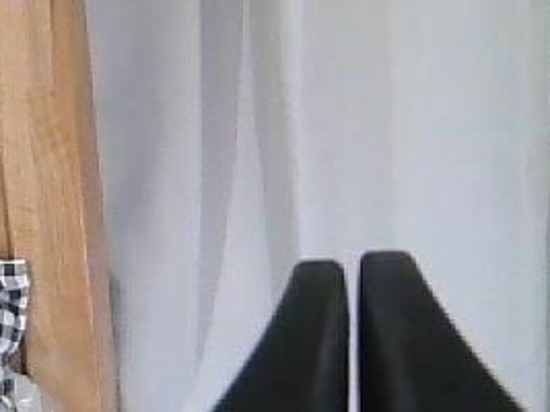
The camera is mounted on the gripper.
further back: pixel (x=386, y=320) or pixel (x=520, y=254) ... pixel (x=520, y=254)
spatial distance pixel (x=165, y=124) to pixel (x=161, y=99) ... 2.3 cm
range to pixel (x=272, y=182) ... 88.9 cm
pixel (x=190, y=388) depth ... 104.0 cm
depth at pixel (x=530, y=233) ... 92.3 cm
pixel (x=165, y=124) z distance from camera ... 92.0 cm
